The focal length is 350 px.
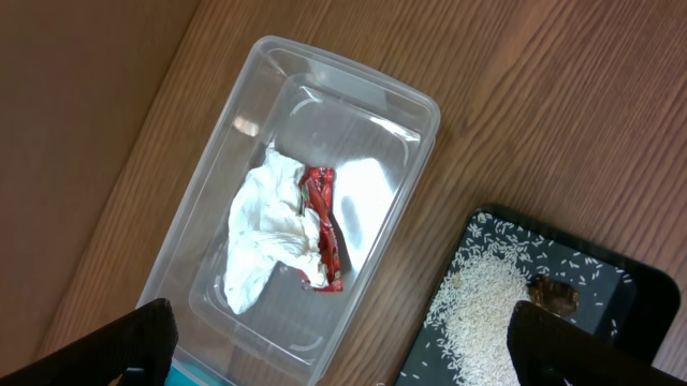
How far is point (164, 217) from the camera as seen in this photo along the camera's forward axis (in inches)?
17.84

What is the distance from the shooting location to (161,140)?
459 mm

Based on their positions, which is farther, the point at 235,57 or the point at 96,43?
the point at 235,57

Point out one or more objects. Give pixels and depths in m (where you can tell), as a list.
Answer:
- black tray (633, 280): 0.331 m
- red wrapper (324, 233): 0.370 m
- brown scrap (553, 295): 0.337 m
- clear tub (204, 204)

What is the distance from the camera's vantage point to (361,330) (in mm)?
391

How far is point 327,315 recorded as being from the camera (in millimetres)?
398

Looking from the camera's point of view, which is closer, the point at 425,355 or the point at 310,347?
the point at 425,355

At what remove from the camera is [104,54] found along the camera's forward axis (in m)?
0.379

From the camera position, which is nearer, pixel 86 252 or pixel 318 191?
pixel 318 191

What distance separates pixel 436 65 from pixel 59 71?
15.46 inches

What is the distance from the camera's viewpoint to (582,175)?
35.0 cm

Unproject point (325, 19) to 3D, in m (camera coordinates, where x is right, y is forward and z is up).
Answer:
(-0.017, 0.415, 0.206)

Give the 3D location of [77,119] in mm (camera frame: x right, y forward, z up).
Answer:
(-295, 387, 81)

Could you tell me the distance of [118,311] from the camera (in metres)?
0.462

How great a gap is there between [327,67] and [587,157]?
10.83 inches

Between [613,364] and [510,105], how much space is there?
35.5 cm

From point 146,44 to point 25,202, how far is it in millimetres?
223

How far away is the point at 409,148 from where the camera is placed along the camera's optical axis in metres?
0.387
